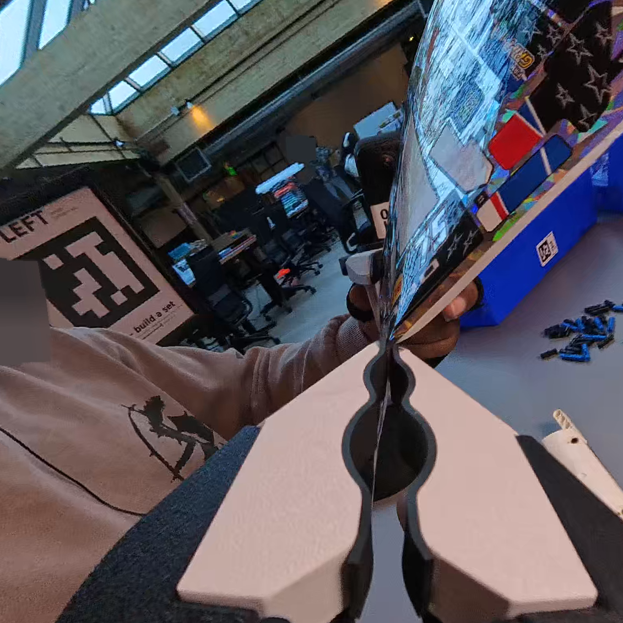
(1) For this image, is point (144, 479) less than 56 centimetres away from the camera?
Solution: yes
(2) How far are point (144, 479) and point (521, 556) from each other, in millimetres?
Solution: About 378 millimetres apart.
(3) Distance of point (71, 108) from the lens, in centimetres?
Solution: 542.0 centimetres.
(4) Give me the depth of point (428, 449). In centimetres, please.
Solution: I'd say 8.4 centimetres.
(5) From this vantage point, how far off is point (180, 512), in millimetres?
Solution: 77 millimetres from the camera.
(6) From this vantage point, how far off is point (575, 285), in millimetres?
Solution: Around 491 millimetres.
